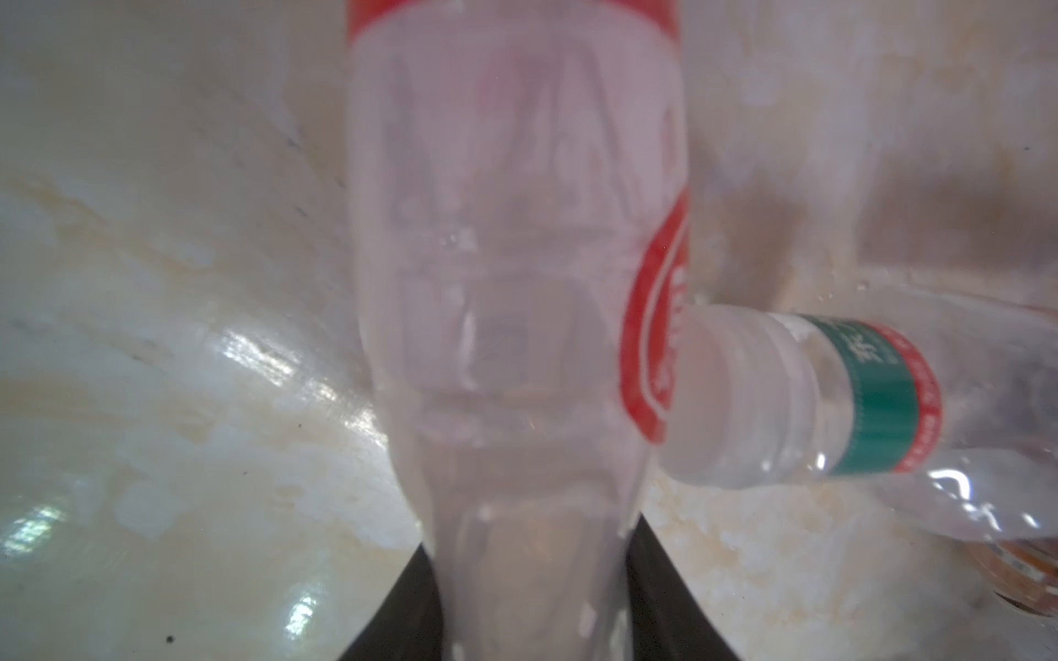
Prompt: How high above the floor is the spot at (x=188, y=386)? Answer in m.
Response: It's 0.000 meters up.

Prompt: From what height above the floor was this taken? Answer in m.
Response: The camera is at 0.094 meters.

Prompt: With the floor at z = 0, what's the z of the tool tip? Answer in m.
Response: The drop is 0.025 meters.

